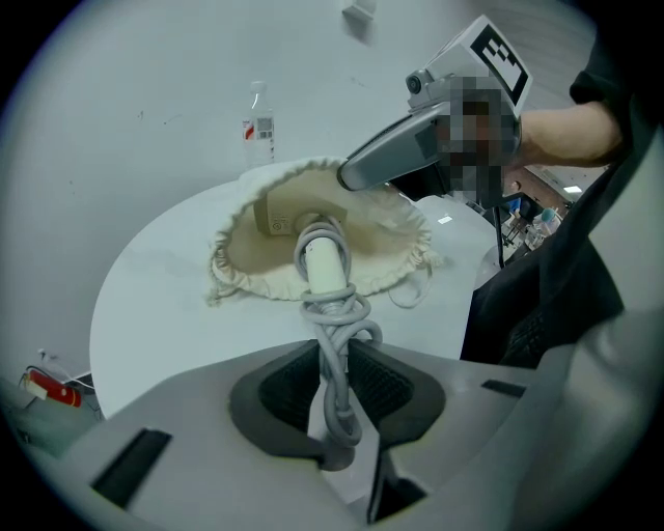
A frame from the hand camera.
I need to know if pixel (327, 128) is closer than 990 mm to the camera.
Yes
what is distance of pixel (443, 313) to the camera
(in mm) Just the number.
173
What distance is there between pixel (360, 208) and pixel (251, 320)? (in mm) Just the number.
158
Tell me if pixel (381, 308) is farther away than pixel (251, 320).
Yes
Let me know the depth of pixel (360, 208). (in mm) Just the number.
161
